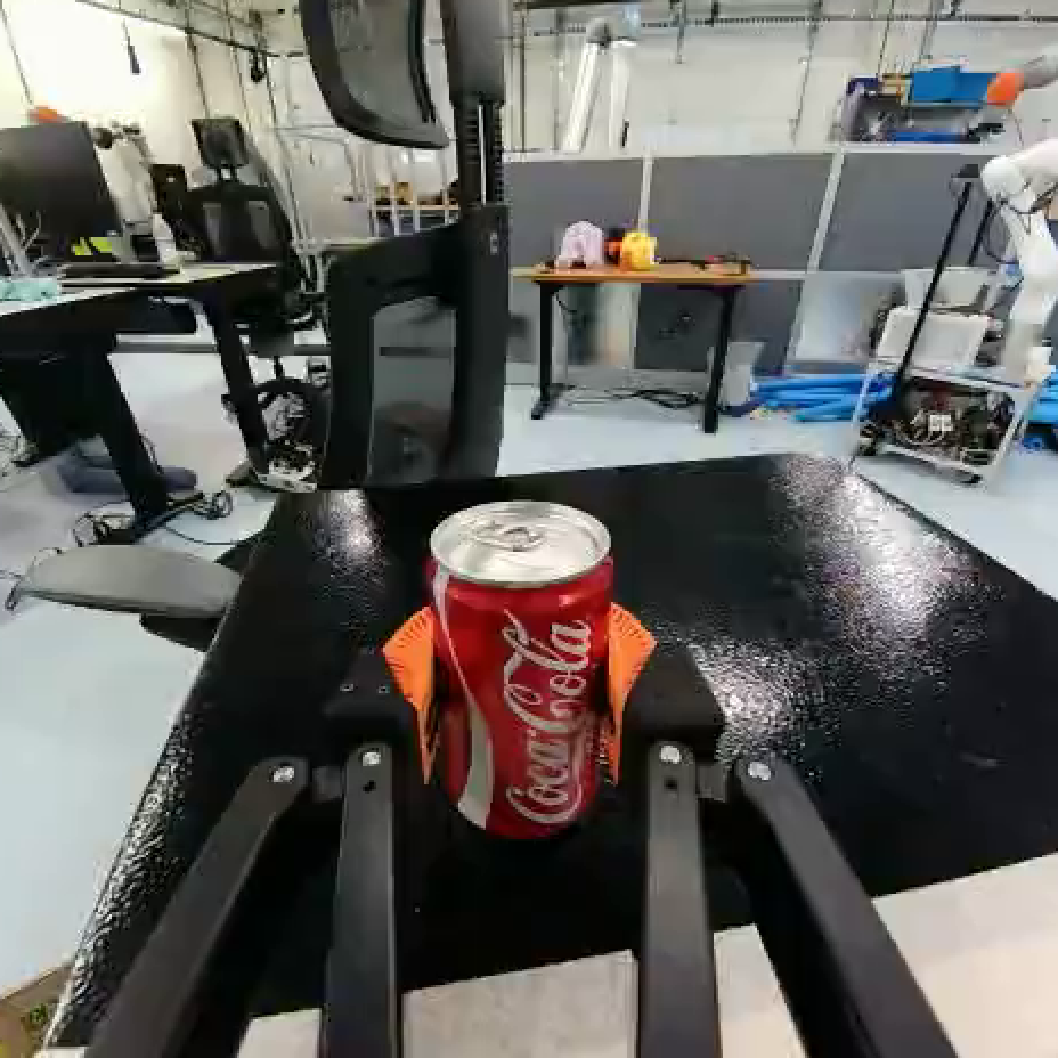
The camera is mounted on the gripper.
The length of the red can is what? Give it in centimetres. I'd put the red can at 11.1cm.
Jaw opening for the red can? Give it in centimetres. About 4.8cm, judging by the image.
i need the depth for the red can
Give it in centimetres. About 15.1cm.
